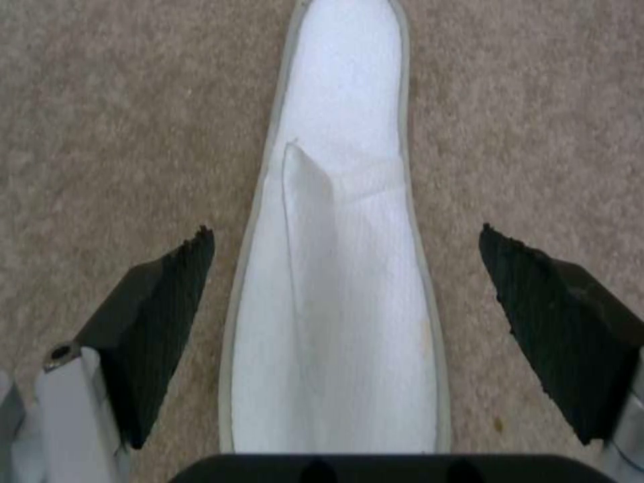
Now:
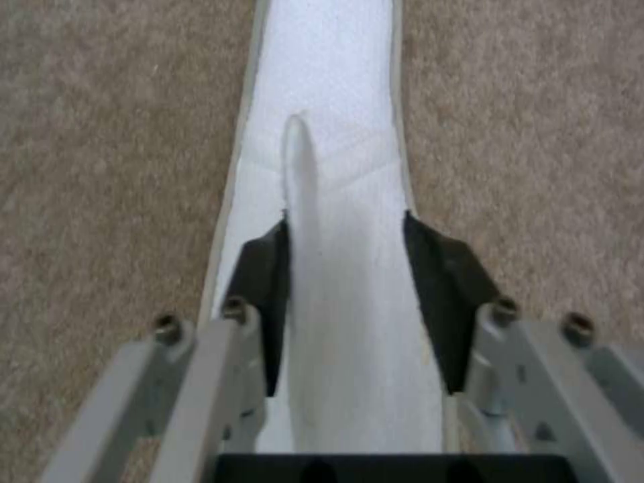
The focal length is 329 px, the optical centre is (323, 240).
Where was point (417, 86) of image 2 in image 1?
[420, 121]
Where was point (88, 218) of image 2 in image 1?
[128, 222]
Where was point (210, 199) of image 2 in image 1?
[238, 211]
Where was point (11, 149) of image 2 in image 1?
[60, 157]
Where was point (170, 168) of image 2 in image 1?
[202, 181]
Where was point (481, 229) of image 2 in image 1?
[473, 248]
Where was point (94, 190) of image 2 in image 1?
[133, 198]
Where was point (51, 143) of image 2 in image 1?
[95, 154]
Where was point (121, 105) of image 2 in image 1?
[157, 123]
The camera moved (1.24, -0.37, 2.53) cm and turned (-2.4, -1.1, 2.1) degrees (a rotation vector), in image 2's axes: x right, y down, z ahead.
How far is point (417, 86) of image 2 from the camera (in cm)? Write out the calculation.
Match in image 1: (420, 121)
Lens distortion: small, but non-square pixels can throw off triangulation
Depth by eye: about 20.2 cm
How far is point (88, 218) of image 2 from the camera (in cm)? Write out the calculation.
Match in image 1: (128, 222)
Lens distortion: small
With the camera's turn undone = (128, 222) rotated by (2.4, 1.1, -2.1) degrees = (135, 215)
Shift in x = 135 - 88 = 47 px
Pixels from centre = 135 - 323 = -188 px
Depth = (focal length * move right - pixels from centre * move ahead) / shift = (329 * 1.24 - (-188) * 2.53) / 47 = (407.96 - (-475.64)) / 47 = 883.6 / 47 = 18.8 cm
